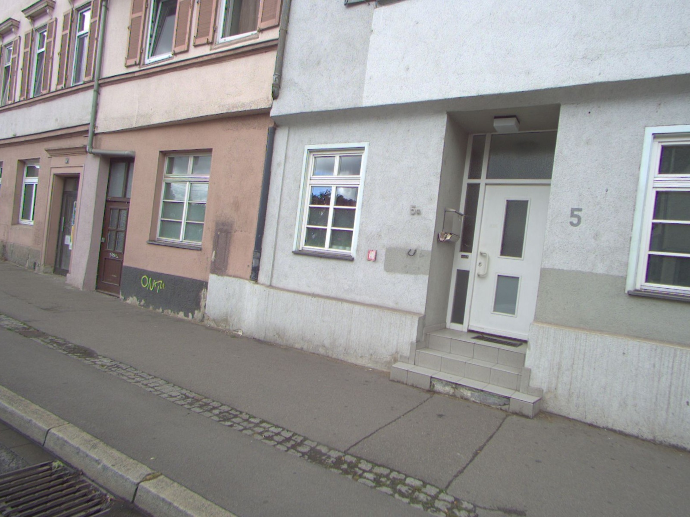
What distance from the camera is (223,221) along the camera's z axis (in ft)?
25.4

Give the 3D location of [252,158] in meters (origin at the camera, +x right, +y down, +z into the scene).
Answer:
(-1.59, -1.66, 7.44)

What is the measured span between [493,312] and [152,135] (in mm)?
7514

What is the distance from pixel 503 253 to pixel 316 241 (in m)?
2.88

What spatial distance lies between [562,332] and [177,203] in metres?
7.29

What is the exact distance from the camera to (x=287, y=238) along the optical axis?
23.0 ft

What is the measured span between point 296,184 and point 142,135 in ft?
14.1

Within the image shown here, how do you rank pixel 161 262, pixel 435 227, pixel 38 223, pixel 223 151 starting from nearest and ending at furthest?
pixel 435 227, pixel 223 151, pixel 161 262, pixel 38 223

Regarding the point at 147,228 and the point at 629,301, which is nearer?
the point at 629,301

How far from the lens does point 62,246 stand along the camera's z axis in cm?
1132

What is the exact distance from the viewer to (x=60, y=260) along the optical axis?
37.5 ft

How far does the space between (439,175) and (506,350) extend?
92.3 inches

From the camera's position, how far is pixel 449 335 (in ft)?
19.7

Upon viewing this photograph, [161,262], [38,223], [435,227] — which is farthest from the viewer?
[38,223]

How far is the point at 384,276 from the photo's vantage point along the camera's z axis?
5.98 meters

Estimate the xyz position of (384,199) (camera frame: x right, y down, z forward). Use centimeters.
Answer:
(56, -81, 607)

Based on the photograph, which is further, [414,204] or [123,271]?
[123,271]

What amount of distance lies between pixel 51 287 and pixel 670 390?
11.3 metres

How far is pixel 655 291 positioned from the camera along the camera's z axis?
169 inches

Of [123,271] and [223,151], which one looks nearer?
[223,151]

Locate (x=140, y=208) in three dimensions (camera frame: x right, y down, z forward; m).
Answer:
(-4.27, -1.00, 9.06)

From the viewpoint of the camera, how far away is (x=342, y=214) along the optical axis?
22.4 feet

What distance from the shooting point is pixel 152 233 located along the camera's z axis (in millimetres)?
8904
